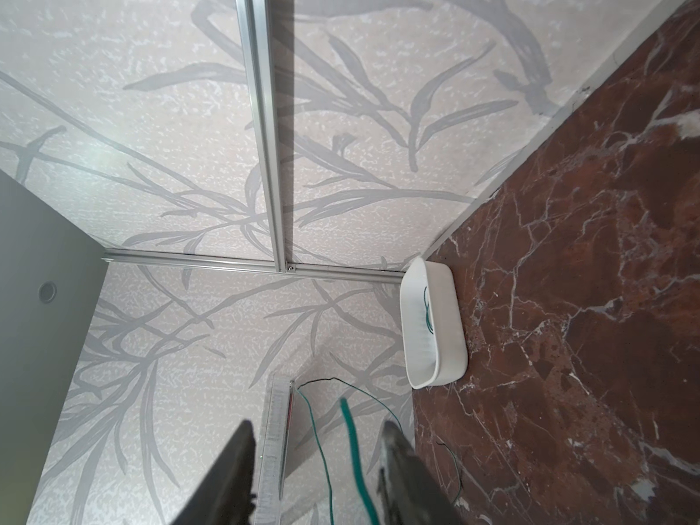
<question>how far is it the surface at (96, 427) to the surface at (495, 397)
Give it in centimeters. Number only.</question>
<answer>94.3</answer>
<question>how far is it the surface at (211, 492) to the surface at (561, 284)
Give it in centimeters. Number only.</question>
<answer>43.6</answer>
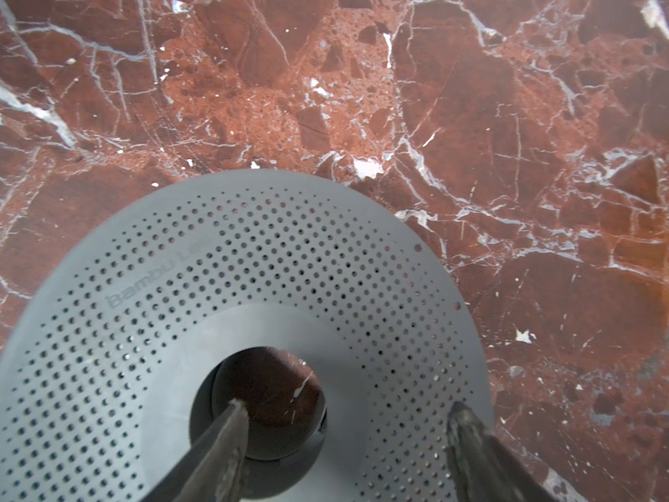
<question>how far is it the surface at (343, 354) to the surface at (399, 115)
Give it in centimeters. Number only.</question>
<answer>16.9</answer>
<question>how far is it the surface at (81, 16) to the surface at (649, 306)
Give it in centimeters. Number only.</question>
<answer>45.4</answer>
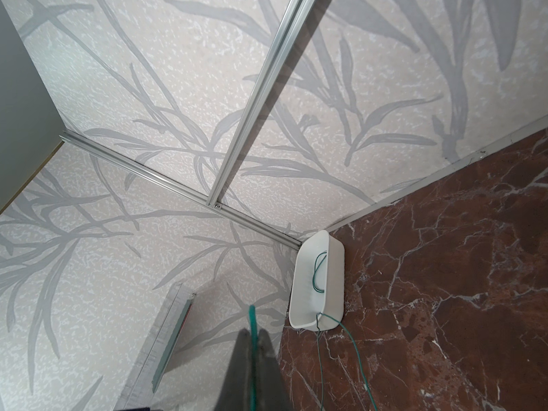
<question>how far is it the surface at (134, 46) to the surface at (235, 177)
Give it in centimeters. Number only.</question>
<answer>39.8</answer>
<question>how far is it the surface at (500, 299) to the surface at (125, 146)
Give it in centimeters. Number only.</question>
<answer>94.7</answer>
